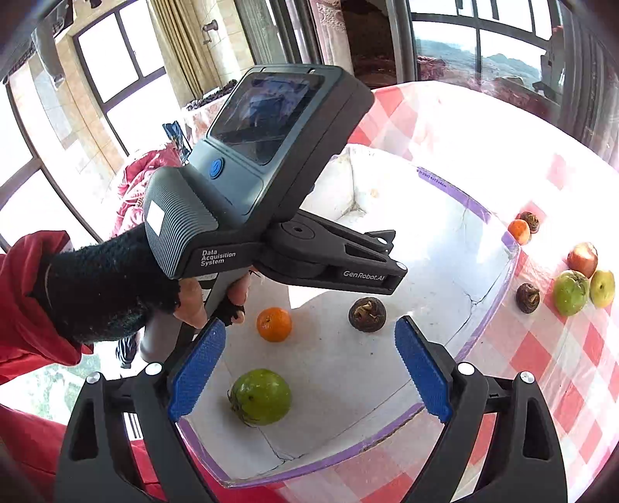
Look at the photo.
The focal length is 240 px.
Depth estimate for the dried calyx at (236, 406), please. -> Approx. 25.4 centimeters.
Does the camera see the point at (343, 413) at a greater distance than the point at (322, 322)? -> Nope.
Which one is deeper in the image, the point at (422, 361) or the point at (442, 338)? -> The point at (442, 338).
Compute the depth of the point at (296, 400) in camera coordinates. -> Approx. 29.0 centimeters.
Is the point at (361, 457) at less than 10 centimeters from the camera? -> Nope.
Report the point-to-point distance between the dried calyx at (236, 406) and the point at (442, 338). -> Approx. 29.4 centimeters.
